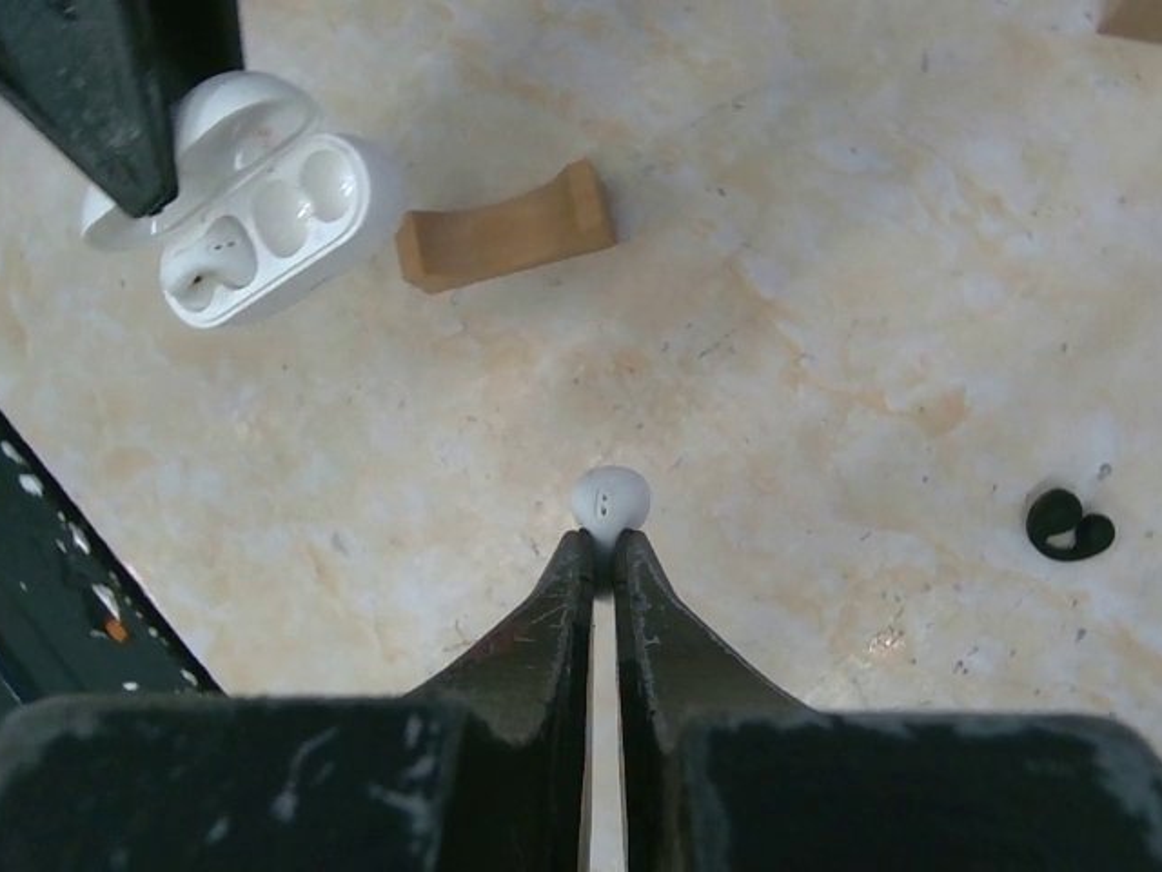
Question: With the small black curled earbud at column 1055, row 516 as reference, answer right or left: where is the small white earbud at column 610, row 495 in the image?
Answer: left

Question: Looking at this image, is the small white earbud at column 610, row 495 too wide for a gripper whose fingers open to 3 cm? (yes/no)
Answer: No

Question: From the camera's point of view, does the small white earbud at column 610, row 495 need to move closer or farther to get to the small black curled earbud at column 1055, row 516?
Answer: farther

